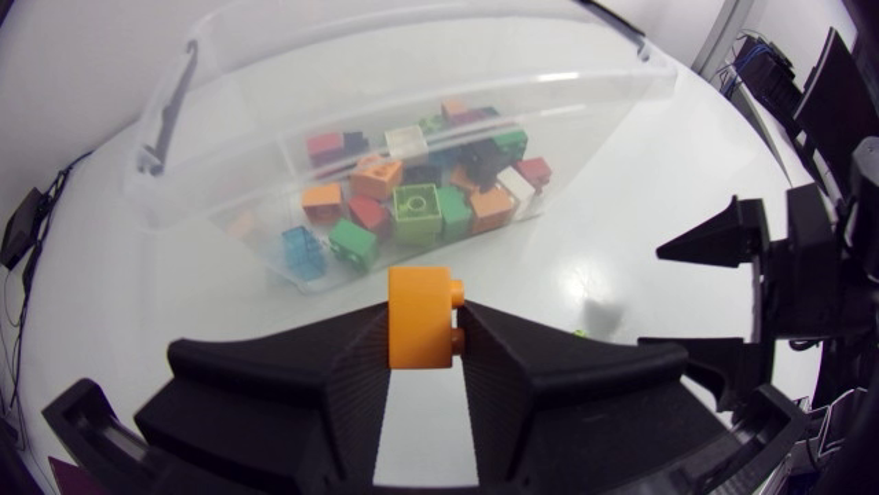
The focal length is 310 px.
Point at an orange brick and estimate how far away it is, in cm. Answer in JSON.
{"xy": [422, 310], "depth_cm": 8.9}
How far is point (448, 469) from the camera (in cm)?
17.0
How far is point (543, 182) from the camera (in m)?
0.213
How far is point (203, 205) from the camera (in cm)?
7.9
